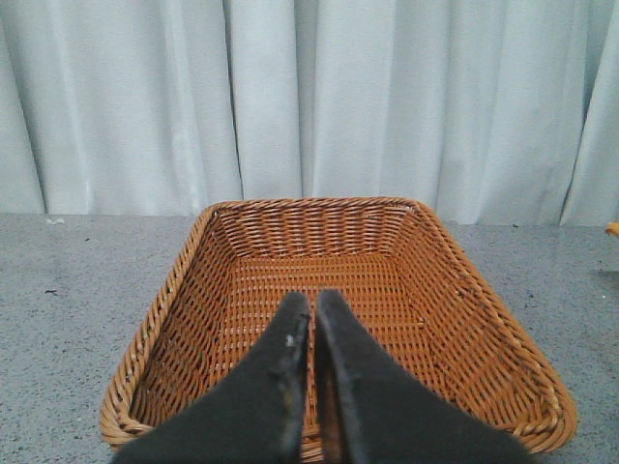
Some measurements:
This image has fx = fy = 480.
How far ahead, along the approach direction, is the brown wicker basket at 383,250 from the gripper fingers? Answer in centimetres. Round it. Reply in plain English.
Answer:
In the pointing direction, the distance still to close between the jaws and the brown wicker basket at 383,250 is 38 cm.
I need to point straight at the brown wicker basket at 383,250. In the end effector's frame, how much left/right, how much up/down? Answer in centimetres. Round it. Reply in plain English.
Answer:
The sideways and vertical offset from the gripper's axis to the brown wicker basket at 383,250 is 9 cm right and 15 cm down.
